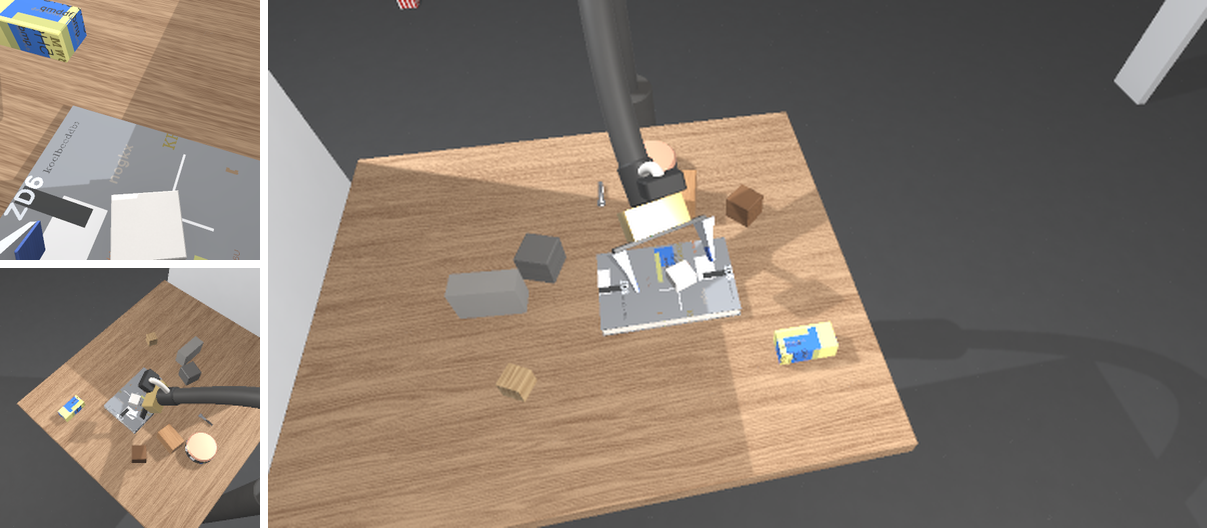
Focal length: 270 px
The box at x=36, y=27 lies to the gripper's left.
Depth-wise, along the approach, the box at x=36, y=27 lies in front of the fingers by 4.1in.
